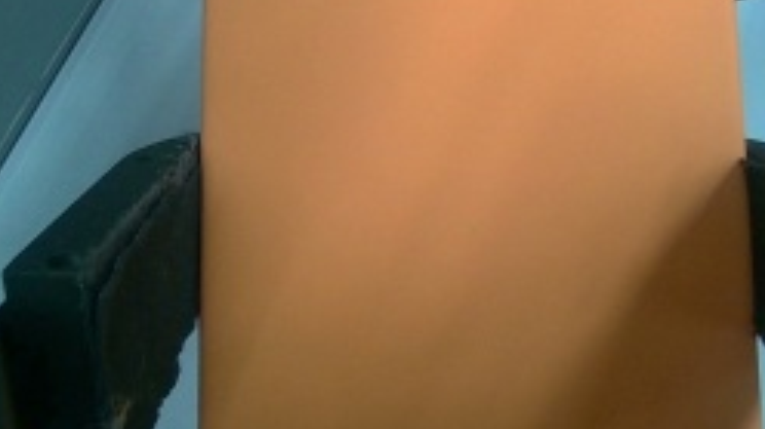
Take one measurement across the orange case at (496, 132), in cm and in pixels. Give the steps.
Real span ≈ 6.7 cm
Opposite edges: (205, 132), (741, 132)
Span in pixels = 741 − 205 = 536 px
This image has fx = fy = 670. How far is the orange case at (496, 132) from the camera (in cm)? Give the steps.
Depth = focal length × real span ÷ span in pixels = 670 × 6.7 ÷ 536 = 8.4 cm
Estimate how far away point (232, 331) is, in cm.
8.2
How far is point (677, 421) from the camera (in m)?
0.08
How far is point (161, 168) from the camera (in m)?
0.08
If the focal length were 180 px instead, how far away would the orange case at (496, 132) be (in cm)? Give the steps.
Depth = focal length × real span ÷ span in pixels = 180 × 6.7 ÷ 536 = 2.2 cm
